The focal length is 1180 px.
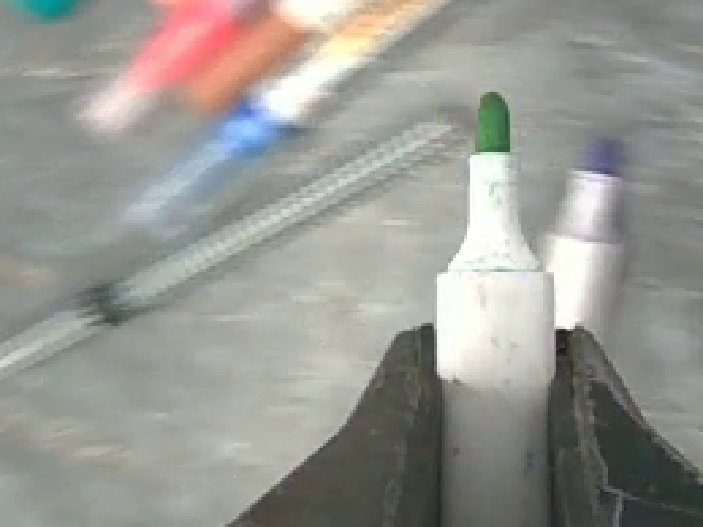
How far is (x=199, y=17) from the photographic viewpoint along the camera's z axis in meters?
0.26

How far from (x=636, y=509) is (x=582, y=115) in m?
0.16

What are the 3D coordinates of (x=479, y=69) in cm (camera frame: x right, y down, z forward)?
(2.7, -4.0, 24.2)

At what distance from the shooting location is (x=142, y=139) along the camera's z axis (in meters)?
0.27

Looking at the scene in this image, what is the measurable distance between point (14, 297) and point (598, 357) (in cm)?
19.5

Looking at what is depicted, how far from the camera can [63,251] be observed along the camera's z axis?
286 millimetres

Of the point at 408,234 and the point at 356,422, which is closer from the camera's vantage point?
the point at 356,422

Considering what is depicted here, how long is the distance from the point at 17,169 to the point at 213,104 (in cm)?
5.8

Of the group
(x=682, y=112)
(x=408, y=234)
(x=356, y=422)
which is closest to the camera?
(x=356, y=422)

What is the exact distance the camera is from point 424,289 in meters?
0.25

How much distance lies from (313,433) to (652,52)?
11.1cm

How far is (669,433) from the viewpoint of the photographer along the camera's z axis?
0.23 m

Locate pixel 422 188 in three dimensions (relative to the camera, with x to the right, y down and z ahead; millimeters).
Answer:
(16, -16, 250)

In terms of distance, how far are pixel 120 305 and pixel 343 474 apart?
0.19 meters

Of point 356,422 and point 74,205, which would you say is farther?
point 74,205

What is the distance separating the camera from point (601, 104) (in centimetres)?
23.3

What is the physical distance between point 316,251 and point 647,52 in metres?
0.08

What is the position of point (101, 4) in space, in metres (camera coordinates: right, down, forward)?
(-0.055, -0.059, 0.274)

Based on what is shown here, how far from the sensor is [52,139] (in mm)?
283

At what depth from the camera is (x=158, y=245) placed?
0.28 metres

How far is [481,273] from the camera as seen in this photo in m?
0.12

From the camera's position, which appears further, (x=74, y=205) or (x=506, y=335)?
(x=74, y=205)

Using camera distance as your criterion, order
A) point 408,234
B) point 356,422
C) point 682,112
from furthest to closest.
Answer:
1. point 408,234
2. point 682,112
3. point 356,422
